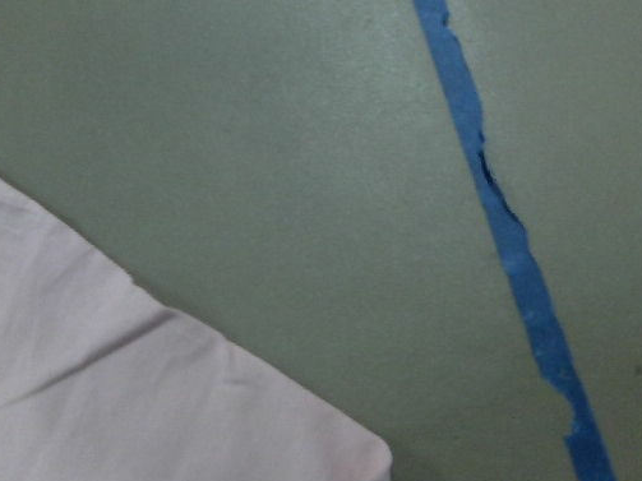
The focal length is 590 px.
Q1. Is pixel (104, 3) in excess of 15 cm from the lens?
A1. yes

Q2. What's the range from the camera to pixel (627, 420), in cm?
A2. approx. 16.7 cm

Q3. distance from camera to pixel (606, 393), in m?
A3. approx. 0.169 m

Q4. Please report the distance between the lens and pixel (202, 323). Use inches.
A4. approx. 7.3 in

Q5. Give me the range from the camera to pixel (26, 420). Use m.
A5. approx. 0.183 m

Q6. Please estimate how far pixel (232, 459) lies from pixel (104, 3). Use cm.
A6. approx. 16.2 cm

